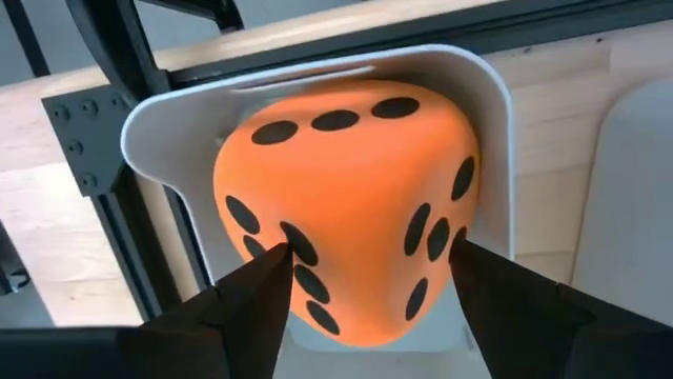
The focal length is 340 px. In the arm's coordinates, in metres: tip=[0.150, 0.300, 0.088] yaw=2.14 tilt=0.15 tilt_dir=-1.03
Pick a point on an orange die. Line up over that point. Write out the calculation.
Orange die: at (347, 212)
Spot straight below the gripper: (370, 252)
Error right in the picture ~ -0.006 m
Error up in the picture ~ 0.019 m
Picture right, in the arm's axes = (cos(yaw), sin(yaw)) = (cos(2.14), sin(2.14)) = (-0.539, 0.842)
Picture up, in the arm's axes = (-sin(yaw), cos(yaw)) = (-0.842, -0.539)
Move = error right * picture right + error up * picture up = -0.006 * (-0.539, 0.842) + 0.019 * (-0.842, -0.539) = (-0.013, -0.015) m
New position = tip + move = (0.150, 0.300) + (-0.013, -0.015) = (0.137, 0.285) m
Distance to move = sqrt((-0.013)**2 + (-0.015)**2) = 0.01985 m
Already lined up (within 0.02 m)? 0.01985 < 0.02, so yes
